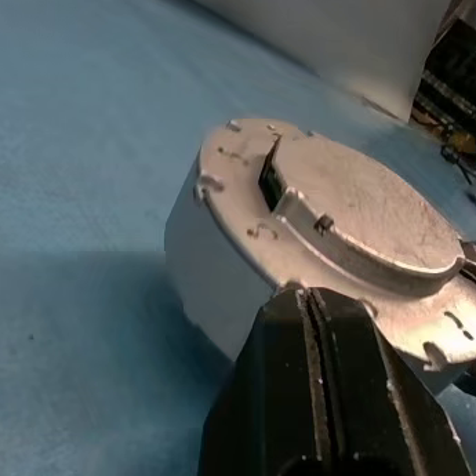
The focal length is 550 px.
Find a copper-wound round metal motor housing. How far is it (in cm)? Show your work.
Pixel: (283, 207)
Opposite edges: (166, 232), (462, 253)
Apparent span = √((462 - 166)² + (253 - 232)²) = 297 px
Real span ≈ 7.4 cm
Distance = focal length · real span / apparent span = 550 · 7.4 / 297 = 13.7 cm
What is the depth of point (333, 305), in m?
0.085
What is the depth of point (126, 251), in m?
0.188
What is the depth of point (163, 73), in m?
0.389
